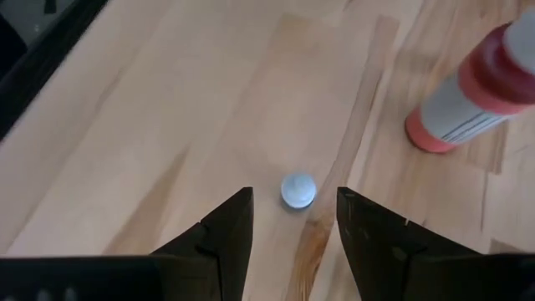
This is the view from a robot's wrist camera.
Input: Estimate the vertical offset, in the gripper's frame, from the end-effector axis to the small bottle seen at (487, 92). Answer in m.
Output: up 0.039
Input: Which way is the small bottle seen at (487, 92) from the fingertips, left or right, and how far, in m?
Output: right 0.080
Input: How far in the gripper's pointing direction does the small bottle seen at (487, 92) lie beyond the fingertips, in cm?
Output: 1.8
